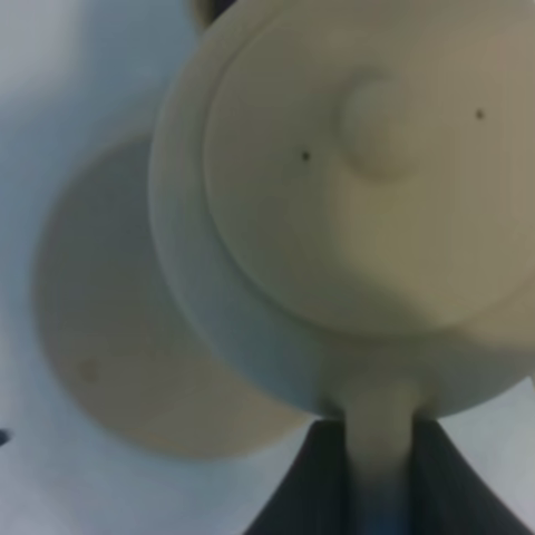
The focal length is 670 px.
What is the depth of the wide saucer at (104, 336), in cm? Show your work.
True size: about 10.2 cm
Edges: (67, 189), (214, 457)
Size in the image = sqrt((214 - 67)^2 + (457 - 189)^2) = 306 px
Distance from the camera = focal length * true size / size in the image = 670 * 10.2 / 306 = 22.3 cm
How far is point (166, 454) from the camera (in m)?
0.23
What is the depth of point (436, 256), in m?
0.10
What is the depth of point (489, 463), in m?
0.23
